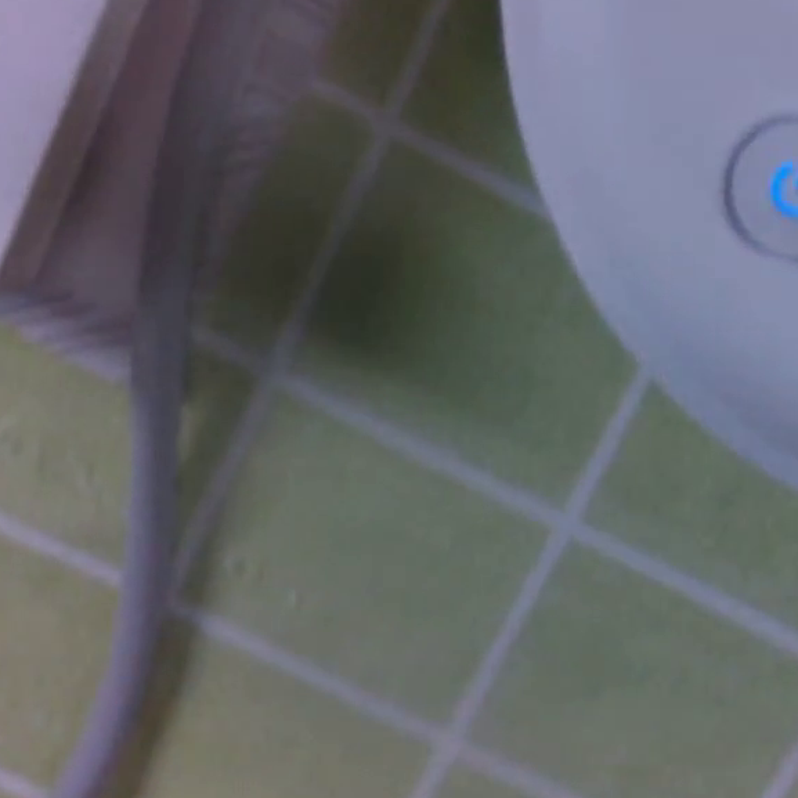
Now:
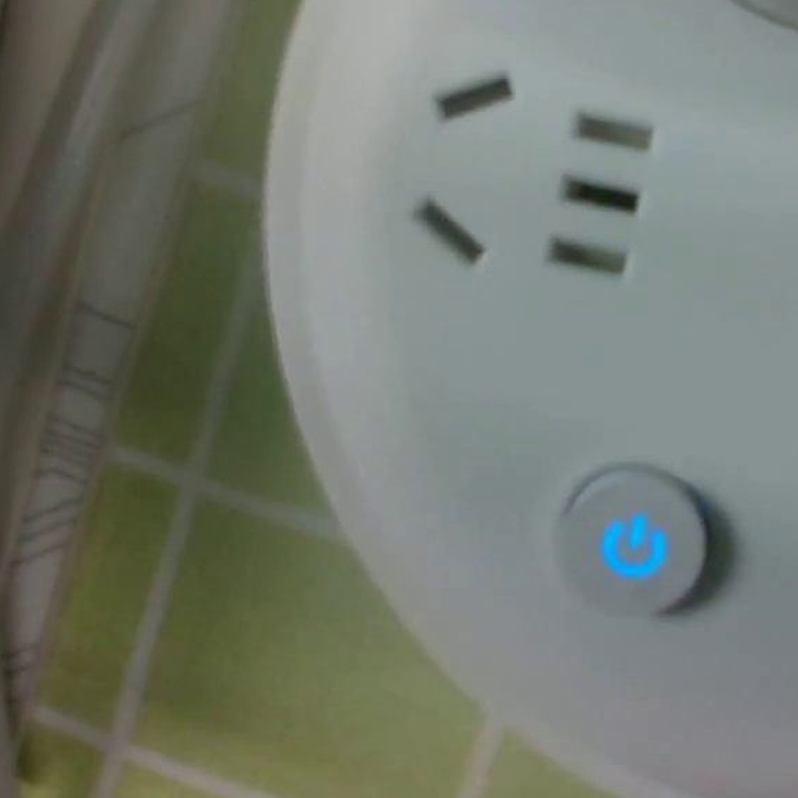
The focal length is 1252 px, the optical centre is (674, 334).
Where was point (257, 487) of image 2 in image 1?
[441, 147]
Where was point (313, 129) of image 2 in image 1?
out of view
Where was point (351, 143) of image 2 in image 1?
out of view
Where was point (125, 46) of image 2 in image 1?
out of view
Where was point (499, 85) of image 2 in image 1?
out of view
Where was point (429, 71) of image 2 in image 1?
out of view
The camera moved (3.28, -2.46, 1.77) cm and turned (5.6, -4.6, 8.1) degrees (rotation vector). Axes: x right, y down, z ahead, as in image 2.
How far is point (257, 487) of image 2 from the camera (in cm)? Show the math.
In image 1: (441, 147)
Lens distortion: small
Corrected for the turn = (441, 147) rotated by (-5.6, 4.6, -8.1) degrees = (530, 299)
Disparity in x = 530 - 257 = 273 px
Pixels from centre = 530 - 674 = -144 px
Depth = (focal length * move right - pixels from centre * move ahead) / disparity = (1252 * 3.28 - (-144) * 1.77) / 273 = (4106.56 - (-254.88)) / 273 = 4361.44 / 273 = 16.0 cm
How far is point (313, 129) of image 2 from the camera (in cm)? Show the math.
In image 1: out of view, so can't triangulate
Depth by eye ≈ 12.6 cm
